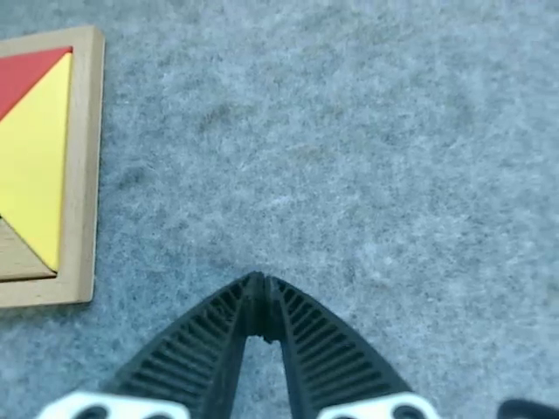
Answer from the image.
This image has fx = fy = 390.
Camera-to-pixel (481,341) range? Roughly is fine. 131 mm
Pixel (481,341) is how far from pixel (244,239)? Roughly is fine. 89 mm
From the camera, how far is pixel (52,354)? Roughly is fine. 150 mm
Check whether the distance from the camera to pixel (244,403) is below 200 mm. Yes
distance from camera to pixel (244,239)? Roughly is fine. 150 mm
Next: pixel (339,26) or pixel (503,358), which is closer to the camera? Pixel (503,358)
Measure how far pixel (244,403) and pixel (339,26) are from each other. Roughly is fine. 151 mm
